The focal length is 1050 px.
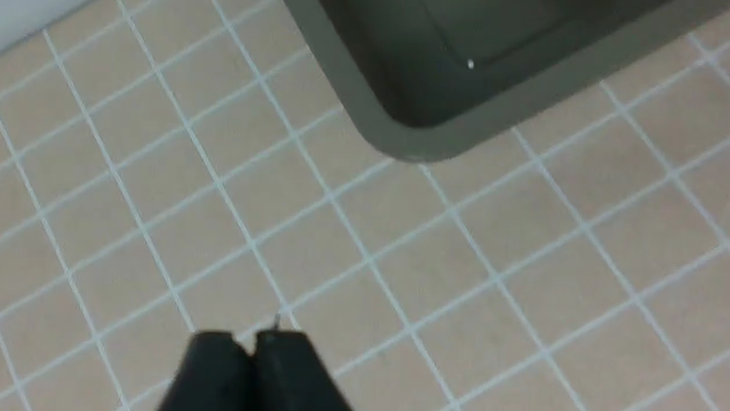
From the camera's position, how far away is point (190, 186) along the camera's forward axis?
22.00 inches

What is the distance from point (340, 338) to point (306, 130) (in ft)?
0.369

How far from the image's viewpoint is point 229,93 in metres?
0.571

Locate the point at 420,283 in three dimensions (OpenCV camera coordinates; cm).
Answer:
(2.7, 3.8, 52.5)

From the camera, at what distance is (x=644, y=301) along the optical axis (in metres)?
0.507

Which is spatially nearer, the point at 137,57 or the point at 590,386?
the point at 590,386

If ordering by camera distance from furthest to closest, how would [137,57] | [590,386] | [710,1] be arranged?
[137,57] → [590,386] → [710,1]

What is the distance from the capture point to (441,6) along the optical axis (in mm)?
563

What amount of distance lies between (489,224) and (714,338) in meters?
0.110

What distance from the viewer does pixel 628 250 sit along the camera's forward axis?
0.514 m

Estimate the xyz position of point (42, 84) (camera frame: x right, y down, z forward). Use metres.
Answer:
(-0.188, -0.071, 0.592)

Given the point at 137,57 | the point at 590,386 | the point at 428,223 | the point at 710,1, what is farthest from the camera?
the point at 137,57

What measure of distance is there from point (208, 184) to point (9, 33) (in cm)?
16.1

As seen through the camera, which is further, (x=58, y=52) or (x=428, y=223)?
(x=58, y=52)

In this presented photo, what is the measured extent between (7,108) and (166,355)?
18.0 cm

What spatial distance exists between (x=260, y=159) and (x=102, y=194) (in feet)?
0.298

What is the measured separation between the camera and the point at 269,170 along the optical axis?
55.5 centimetres

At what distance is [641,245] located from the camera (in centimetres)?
51.4

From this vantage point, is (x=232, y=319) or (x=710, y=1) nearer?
(x=710, y=1)

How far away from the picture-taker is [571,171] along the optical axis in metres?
0.529

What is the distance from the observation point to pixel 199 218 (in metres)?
0.553

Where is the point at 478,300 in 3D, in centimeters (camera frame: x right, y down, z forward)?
(5.4, 4.5, 51.8)

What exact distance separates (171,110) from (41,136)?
0.259 ft
